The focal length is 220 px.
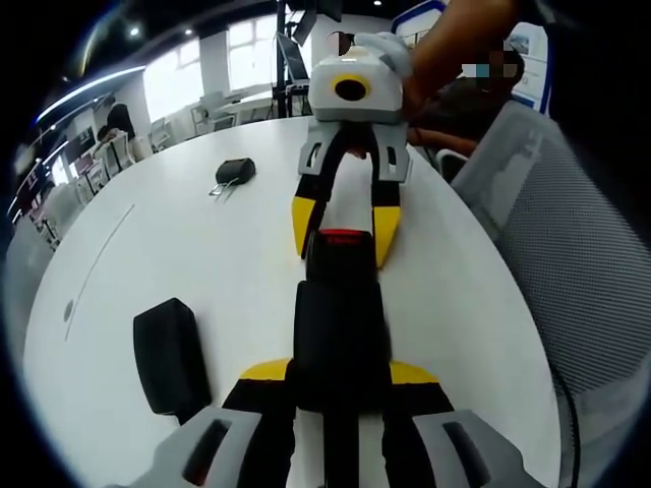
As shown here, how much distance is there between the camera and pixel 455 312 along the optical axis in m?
0.14

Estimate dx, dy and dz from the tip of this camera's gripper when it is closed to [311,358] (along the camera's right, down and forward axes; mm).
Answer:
(-16, -12, -20)

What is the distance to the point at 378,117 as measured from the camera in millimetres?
148

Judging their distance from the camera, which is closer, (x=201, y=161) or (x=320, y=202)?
(x=320, y=202)

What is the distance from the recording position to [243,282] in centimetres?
16.2

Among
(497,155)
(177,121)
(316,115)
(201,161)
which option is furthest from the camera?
(177,121)

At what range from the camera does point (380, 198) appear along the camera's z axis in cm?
15.8

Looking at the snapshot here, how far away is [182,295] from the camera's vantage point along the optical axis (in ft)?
0.49

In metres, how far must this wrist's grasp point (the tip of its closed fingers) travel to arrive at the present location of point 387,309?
0.05

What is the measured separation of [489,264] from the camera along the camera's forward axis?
0.17 m

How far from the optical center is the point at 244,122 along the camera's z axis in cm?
168.3

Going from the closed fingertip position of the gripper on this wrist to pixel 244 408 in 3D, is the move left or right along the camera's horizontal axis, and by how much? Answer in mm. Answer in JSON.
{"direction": "left", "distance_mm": 37}

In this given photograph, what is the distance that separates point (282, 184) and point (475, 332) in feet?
0.87

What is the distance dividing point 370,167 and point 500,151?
7.69 inches

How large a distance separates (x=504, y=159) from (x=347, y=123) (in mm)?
221

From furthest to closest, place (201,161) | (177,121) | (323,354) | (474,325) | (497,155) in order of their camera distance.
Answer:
(177,121) → (201,161) → (497,155) → (474,325) → (323,354)

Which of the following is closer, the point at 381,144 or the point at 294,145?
the point at 381,144

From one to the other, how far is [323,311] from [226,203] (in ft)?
0.68

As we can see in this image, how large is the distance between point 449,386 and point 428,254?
0.12 m

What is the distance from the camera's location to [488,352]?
120 millimetres

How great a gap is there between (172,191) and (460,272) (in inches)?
16.85

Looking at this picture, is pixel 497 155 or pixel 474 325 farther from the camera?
pixel 497 155

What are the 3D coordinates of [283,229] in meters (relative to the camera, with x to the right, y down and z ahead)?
(-0.052, -0.031, 0.202)

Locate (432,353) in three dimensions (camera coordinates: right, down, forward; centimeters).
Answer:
(6.4, 6.2, 12.5)

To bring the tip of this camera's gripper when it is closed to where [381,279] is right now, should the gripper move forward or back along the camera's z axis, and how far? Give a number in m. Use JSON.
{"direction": "forward", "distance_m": 0.049}

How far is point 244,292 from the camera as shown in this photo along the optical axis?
15.6cm

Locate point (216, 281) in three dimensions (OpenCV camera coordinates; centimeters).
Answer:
(-10.3, 1.7, 16.2)
